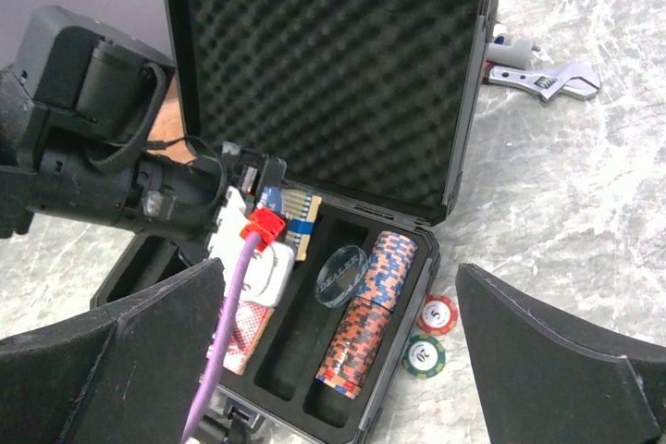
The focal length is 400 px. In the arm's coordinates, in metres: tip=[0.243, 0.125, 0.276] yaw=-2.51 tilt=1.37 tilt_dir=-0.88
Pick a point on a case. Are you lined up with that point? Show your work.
Case: at (333, 83)
Going straight down, the gripper lands at: (423, 370)
Gap right in the picture ≈ -0.052 m
Gap up in the picture ≈ 0.250 m
Picture right, in the arm's axes = (cos(yaw), sin(yaw)) = (cos(-2.51), sin(-2.51)) = (-0.807, -0.590)
Picture up, in the arm's axes = (-sin(yaw), cos(yaw)) = (0.590, -0.807)
Move = gap right × picture right + gap up × picture up = -0.052 × (-0.807, -0.590) + 0.250 × (0.590, -0.807) = (0.189, -0.171) m
New position = tip + move = (0.243, 0.125) + (0.189, -0.171) = (0.432, -0.046) m
Distance to move = √(0.189² + (-0.171)²) = 0.255 m
Lined up (within 0.02 m)? 0.255 ≥ 0.02, so no
